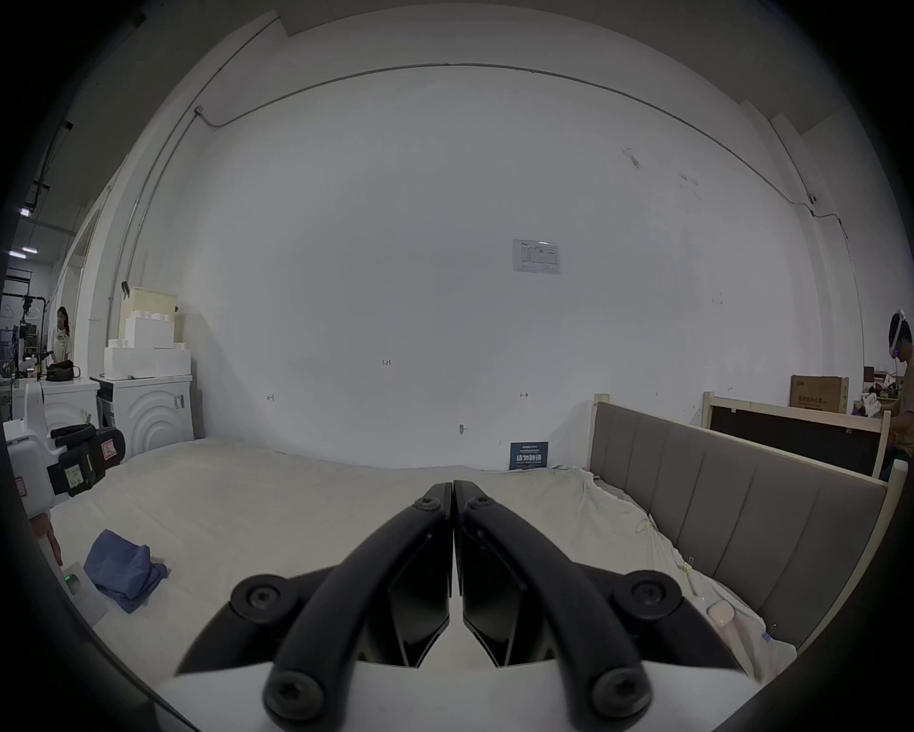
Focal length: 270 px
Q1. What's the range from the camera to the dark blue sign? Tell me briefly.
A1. The dark blue sign is at a depth of 45.7 inches.

